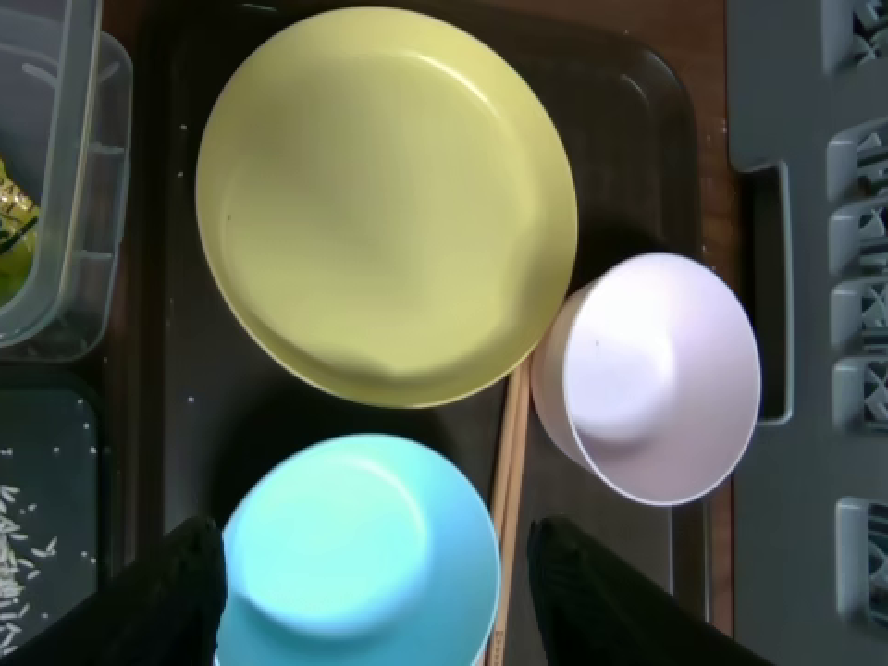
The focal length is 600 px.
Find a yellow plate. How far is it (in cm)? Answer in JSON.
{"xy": [387, 204], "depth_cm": 29.2}
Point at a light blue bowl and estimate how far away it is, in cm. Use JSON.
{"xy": [361, 554], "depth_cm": 27.8}
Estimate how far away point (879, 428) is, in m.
0.288
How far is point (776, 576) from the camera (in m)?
0.329
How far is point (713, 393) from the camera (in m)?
0.310
